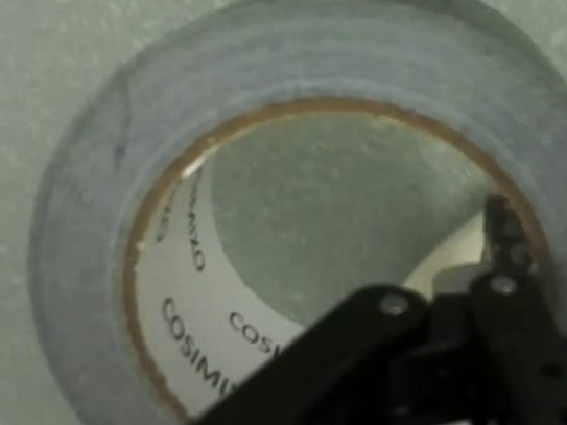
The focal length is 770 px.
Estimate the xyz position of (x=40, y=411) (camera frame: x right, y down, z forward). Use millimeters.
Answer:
(-118, 98, 421)

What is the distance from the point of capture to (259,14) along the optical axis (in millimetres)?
133

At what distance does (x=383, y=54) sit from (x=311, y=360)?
53mm

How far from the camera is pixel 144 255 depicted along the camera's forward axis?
16.0 cm

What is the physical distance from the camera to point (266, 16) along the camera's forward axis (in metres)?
0.132

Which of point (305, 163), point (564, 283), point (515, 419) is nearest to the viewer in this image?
point (515, 419)

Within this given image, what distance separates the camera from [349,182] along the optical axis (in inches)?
11.85

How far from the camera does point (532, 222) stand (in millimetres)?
137

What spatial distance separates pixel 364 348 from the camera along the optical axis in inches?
4.35

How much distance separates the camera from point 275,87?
0.441ft

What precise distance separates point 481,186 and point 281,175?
79 millimetres

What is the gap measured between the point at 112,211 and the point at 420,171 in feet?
0.540

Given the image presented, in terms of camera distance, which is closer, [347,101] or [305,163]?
[347,101]

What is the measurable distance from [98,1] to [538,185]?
0.202 meters

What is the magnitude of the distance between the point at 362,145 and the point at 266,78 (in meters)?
0.159

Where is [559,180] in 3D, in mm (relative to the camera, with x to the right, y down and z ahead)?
(50, -6, 133)

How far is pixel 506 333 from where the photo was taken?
0.350ft

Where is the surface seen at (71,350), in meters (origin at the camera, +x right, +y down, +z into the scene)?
(-0.040, 0.027, 0.164)

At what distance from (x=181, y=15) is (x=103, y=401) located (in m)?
0.156

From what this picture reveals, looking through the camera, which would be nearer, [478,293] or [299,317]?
[478,293]

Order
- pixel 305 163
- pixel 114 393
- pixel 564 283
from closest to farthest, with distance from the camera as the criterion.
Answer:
pixel 564 283 < pixel 114 393 < pixel 305 163

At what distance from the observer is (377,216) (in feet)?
1.005
